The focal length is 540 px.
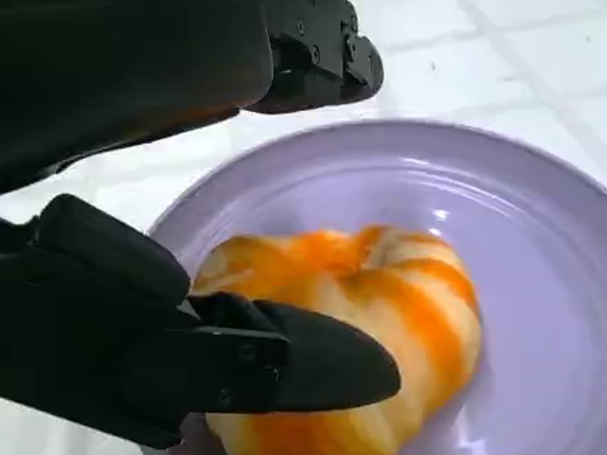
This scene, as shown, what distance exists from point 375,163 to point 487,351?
0.344 feet

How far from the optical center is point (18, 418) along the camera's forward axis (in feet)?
0.66

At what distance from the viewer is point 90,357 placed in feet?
0.29

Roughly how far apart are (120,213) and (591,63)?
290 mm

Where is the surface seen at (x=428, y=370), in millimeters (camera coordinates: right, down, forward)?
(37, 43, 162)

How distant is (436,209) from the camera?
241 millimetres

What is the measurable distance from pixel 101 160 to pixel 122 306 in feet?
0.84

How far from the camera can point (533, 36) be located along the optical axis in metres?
0.36

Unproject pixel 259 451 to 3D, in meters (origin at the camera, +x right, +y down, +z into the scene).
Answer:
(-0.012, 0.063, 0.148)

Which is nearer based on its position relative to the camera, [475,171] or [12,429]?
[12,429]

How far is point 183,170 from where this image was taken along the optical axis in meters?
0.30

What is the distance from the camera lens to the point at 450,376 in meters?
0.17

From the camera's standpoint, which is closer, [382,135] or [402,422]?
[402,422]

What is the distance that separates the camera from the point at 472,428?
17.5 centimetres

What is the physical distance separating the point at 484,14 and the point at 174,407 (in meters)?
0.39

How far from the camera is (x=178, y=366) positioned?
0.10 meters

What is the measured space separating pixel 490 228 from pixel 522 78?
14.3 cm

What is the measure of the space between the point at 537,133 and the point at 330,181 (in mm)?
118

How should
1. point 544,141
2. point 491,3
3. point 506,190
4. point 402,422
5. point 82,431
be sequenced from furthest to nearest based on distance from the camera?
point 491,3, point 544,141, point 506,190, point 82,431, point 402,422

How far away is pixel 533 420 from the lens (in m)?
0.17

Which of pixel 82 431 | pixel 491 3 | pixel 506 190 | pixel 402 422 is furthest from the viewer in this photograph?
pixel 491 3

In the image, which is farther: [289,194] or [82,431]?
[289,194]

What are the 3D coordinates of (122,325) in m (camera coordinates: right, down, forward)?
(-0.031, 0.017, 0.091)
